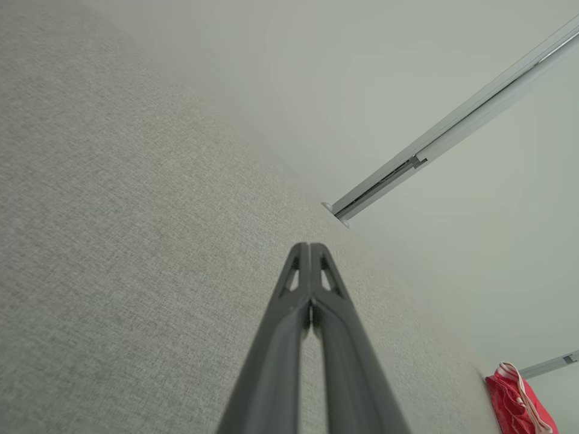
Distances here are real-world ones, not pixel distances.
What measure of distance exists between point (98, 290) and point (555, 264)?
110.3cm

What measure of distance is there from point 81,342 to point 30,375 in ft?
0.074

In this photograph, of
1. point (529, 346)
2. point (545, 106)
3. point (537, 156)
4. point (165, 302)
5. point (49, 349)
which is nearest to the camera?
point (49, 349)

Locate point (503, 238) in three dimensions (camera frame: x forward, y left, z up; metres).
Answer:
(0.777, -0.615, -0.060)

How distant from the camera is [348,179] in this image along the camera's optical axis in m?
0.772

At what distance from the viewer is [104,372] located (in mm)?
145

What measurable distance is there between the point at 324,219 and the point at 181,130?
0.218 m

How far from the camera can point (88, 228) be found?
0.182 m

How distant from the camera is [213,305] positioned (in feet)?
0.675

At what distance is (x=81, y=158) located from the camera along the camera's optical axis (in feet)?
0.682

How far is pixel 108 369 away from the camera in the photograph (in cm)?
14.7

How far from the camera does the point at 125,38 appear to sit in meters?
0.359

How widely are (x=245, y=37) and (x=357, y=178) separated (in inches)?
16.17

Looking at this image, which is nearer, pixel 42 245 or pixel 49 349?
pixel 49 349

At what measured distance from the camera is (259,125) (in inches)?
28.88

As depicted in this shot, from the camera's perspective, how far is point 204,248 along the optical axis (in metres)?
0.230

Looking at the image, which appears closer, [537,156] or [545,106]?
[545,106]

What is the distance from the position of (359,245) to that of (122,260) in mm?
352

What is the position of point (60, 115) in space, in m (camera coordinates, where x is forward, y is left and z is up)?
(0.219, 0.161, 0.071)

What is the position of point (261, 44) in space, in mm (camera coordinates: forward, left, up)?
(643, 58, 367)

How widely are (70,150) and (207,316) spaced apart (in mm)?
143

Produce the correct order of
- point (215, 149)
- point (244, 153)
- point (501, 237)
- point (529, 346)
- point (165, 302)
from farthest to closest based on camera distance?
point (529, 346)
point (501, 237)
point (244, 153)
point (215, 149)
point (165, 302)

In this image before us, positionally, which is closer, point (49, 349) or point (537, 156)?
point (49, 349)
